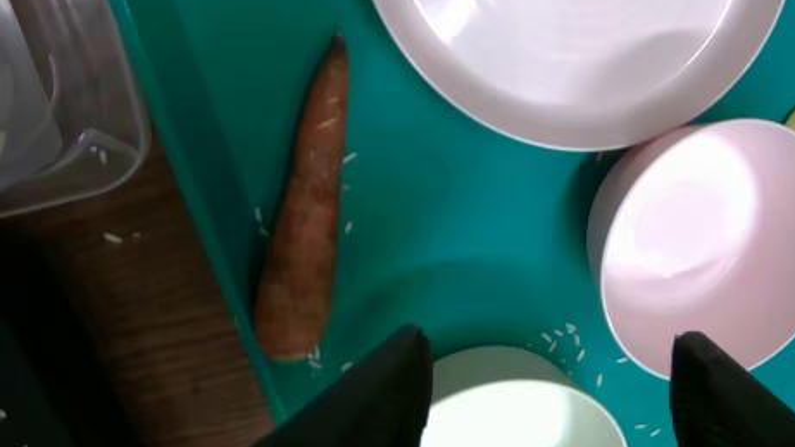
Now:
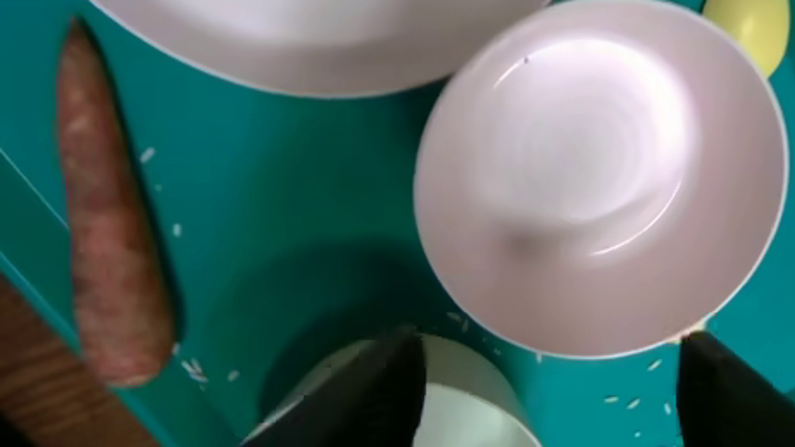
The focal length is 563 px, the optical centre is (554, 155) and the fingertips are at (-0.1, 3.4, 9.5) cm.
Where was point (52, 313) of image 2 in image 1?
[230, 286]
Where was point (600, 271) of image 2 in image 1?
[663, 315]
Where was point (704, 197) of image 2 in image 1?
[757, 271]
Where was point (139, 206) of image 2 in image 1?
[337, 201]
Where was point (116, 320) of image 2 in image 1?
[304, 299]
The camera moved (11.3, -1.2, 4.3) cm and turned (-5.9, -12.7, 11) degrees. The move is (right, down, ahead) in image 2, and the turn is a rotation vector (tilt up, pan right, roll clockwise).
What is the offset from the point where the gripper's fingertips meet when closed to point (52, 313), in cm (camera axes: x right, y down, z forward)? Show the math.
Same point in image 1: (230, 286)
Lens distortion: small
With the camera's turn undone = (230, 286) rotated by (5.9, 12.7, -11) degrees = (405, 259)
Parallax in x = 405 - 52 = 353 px
Pixels from centre = 405 - 554 = -149 px
Depth = (focal length * move right - pixels from centre * move ahead) / parallax = (563 * 11.3 - (-149) * 4.3) / 353 = (6361.9 - (-640.7)) / 353 = 7002.6 / 353 = 19.8 cm
Right of the camera: about -17.9 cm
Down from the camera: about 5.6 cm
Offset = (right, down, depth) - fingertips = (-17.9, 5.6, 19.8) - (-0.1, 3.4, 9.5) = (-17.8, 2.2, 10.3) cm
Would closing now pinch that exact spot? no
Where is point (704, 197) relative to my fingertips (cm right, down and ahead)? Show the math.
Same point in image 1: (757, 271)
Lens distortion: small
With the camera's turn undone = (757, 271) rotated by (5.9, 12.7, -11) degrees = (924, 164)
Parallax in x = 924 - 704 = 220 px
Pixels from centre = 924 - 554 = 370 px
Depth = (focal length * move right - pixels from centre * move ahead) / parallax = (563 * 11.3 - 370 * 4.3) / 220 = (6361.9 - 1591) / 220 = 4770.9 / 220 = 21.7 cm
Right of the camera = (x - centre x) * depth / focal length = (704 - 554) * 21.7 / 563 = 5.8 cm
Down from the camera = (y - centre y) * depth / focal length = (197 - 155) * 21.7 / 563 = 1.6 cm
Offset = (right, down, depth) - fingertips = (5.8, 1.6, 21.7) - (-0.1, 3.4, 9.5) = (5.9, -1.8, 12.2) cm
Would closing now pinch that exact spot? no
